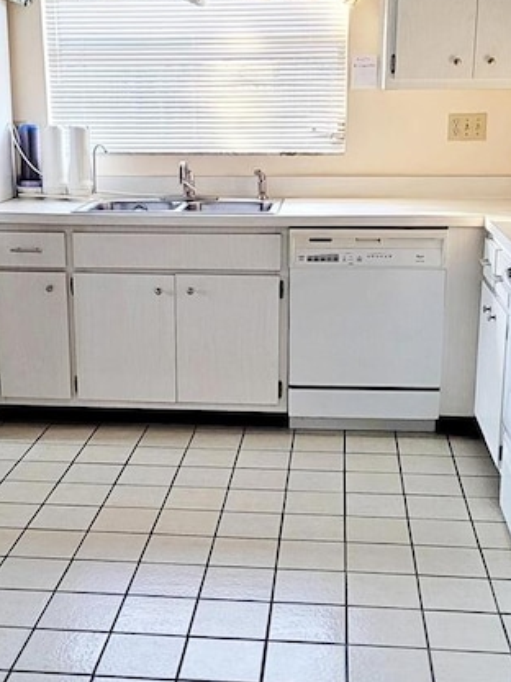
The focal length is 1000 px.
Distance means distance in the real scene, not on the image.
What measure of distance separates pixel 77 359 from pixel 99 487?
2.47 feet

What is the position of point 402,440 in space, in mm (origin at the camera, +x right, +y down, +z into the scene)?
(592, 402, 4110)

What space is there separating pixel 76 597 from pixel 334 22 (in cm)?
277

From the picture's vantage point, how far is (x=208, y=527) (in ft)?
10.7

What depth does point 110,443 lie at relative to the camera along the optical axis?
4054mm

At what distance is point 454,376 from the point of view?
409 centimetres

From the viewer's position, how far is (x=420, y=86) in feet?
13.5

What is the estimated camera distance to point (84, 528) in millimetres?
3241

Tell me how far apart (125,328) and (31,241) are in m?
0.52

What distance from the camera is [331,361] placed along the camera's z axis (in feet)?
13.5

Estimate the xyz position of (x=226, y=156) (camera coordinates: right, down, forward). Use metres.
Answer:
(-0.13, -0.83, 4.55)

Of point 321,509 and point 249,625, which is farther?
point 321,509

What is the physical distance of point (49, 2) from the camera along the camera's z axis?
4.46 m

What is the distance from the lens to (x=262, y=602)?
9.14 ft

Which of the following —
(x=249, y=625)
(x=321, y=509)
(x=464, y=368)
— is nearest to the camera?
(x=249, y=625)

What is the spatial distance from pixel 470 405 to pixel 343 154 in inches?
49.7

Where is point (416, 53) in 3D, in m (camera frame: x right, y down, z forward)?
(0.64, -1.15, 4.06)

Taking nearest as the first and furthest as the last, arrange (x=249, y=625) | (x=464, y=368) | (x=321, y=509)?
(x=249, y=625), (x=321, y=509), (x=464, y=368)

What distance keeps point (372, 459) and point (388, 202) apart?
1167 mm

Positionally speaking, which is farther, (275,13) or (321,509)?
(275,13)

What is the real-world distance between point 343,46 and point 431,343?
1379mm

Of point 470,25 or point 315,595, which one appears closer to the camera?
point 315,595

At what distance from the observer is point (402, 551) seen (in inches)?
122
